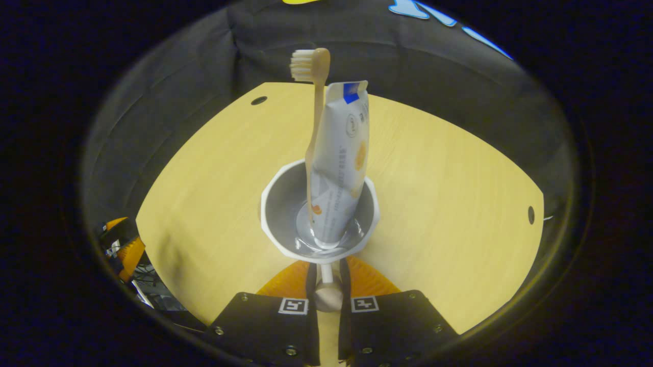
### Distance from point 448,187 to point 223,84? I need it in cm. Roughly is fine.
Best guess: 103 cm.

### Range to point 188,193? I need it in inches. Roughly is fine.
Its depth is about 11 in.

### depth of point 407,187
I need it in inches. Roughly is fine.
Maybe 10 in.

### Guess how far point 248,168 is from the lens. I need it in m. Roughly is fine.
Close to 0.30 m.

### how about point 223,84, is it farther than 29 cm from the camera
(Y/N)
Y

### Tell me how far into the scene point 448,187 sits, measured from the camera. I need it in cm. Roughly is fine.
Maybe 24 cm.

